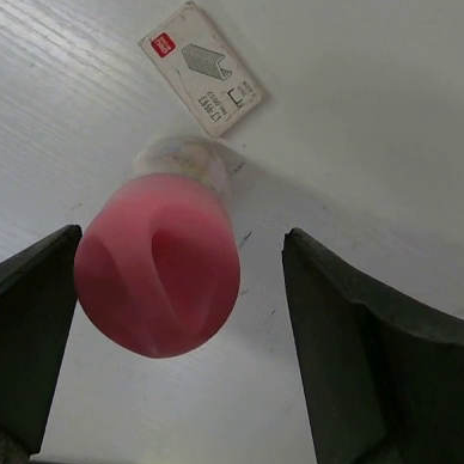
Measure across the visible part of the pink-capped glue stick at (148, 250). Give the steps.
Physical size ≈ 3.8 cm
Endpoints: (74, 261), (233, 238)
Size in pixels = √((233 - 74)² + (261 - 238)²) = 161 px
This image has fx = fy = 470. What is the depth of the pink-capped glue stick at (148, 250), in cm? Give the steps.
Depth = focal length × physical size / size in pixels = 470 × 3.8 / 161 = 11.1 cm
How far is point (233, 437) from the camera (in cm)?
26.3
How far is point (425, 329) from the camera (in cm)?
7.1
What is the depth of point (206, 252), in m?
0.111
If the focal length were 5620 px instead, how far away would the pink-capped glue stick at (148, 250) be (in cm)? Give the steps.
Depth = focal length × physical size / size in pixels = 5620 × 3.8 / 161 = 132.6 cm
